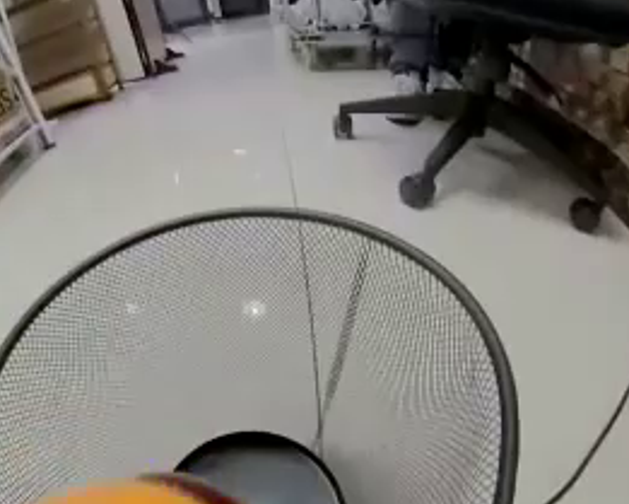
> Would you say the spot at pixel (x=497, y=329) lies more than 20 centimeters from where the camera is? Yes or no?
yes
